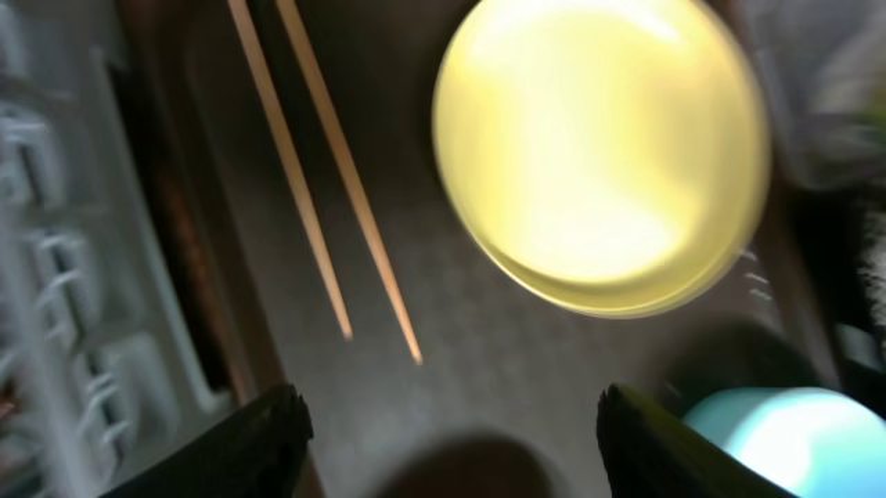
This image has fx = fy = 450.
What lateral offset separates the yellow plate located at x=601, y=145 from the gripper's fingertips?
Best guess: 0.085 m right.
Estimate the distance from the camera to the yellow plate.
Estimated at 0.244 m.
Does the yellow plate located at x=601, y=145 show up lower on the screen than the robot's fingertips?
No.
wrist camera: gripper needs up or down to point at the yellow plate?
In the picture, up.
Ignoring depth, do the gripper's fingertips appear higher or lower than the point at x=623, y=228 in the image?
The gripper's fingertips are lower in the image.
